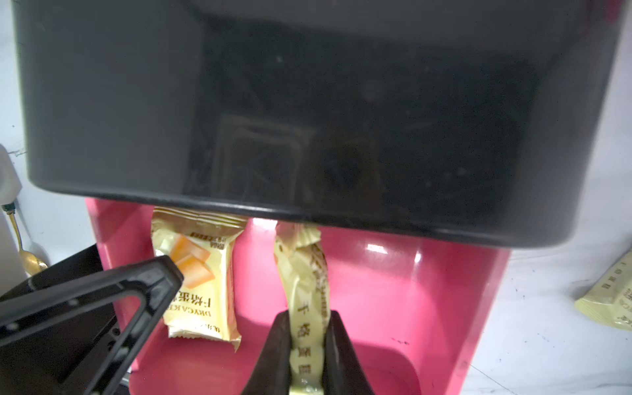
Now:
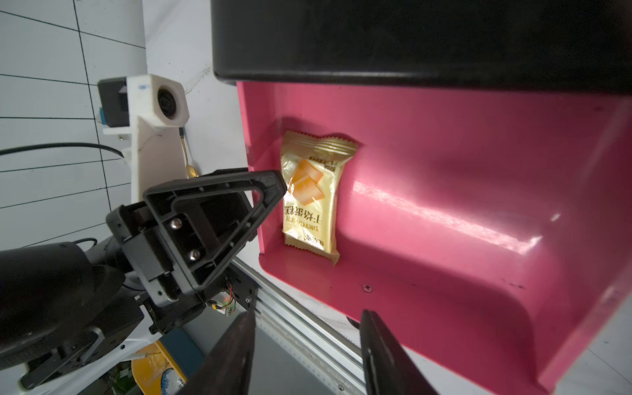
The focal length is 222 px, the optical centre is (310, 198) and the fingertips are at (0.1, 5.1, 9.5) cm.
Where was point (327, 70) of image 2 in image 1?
[189, 200]
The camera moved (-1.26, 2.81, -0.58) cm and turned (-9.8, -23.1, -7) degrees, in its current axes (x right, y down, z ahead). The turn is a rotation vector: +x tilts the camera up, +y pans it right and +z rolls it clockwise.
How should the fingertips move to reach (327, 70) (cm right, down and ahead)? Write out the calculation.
In image 1: (189, 200)
Lens distortion: small, but non-square pixels can throw off triangulation
Depth by eye: about 7.8 cm
Right of the camera: about 0.6 cm
Down from the camera: about -4.2 cm
Offset = (right, down, depth) - fingertips = (0.6, -4.2, 7.8) - (0.1, 5.1, 9.5) = (0.5, -9.3, -1.7) cm
Between the fingers? no
